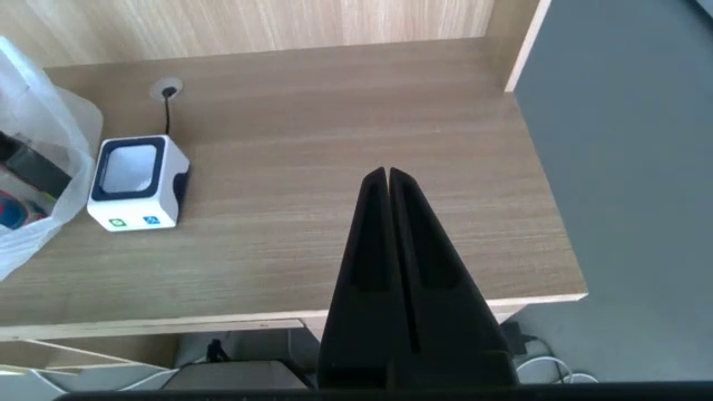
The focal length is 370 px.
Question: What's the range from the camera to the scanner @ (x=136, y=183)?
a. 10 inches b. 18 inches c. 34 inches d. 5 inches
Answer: b

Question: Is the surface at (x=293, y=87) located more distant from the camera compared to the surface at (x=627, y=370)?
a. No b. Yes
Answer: a

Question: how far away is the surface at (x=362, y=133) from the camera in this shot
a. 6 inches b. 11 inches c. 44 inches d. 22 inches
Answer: d

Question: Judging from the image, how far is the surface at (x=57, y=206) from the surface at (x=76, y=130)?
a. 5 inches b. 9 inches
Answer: a

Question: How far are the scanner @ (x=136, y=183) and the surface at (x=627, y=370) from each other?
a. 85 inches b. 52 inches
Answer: b

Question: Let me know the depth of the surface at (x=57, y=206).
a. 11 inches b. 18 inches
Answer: b

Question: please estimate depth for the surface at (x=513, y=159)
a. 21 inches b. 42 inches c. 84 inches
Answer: a

